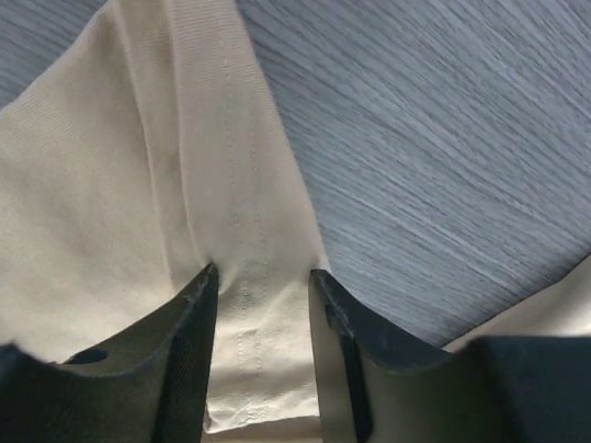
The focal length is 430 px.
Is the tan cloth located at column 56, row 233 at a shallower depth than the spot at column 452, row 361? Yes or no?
no
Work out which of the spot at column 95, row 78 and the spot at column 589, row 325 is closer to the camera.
the spot at column 95, row 78
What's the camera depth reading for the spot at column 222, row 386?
roughly 6.5 in
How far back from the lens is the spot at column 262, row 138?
roughly 5.1 in
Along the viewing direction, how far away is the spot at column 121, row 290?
roughly 5.6 in
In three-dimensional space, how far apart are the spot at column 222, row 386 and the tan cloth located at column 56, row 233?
roughly 3.3 in
